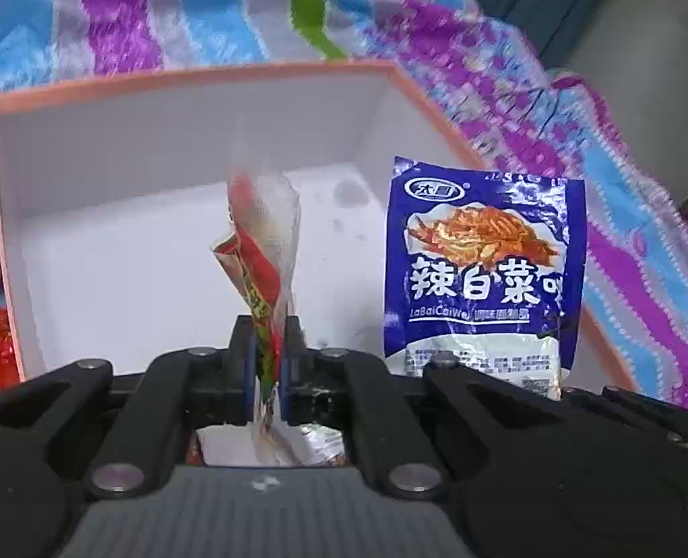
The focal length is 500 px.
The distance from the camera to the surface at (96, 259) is 33.2 cm.
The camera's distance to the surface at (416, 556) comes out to 5.1 cm.
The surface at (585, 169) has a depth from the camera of 62.6 cm.
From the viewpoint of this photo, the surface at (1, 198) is 21.0 cm away.
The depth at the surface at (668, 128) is 177.1 cm.
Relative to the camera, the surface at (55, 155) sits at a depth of 28.7 cm.
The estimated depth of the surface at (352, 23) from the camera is 60.8 cm.
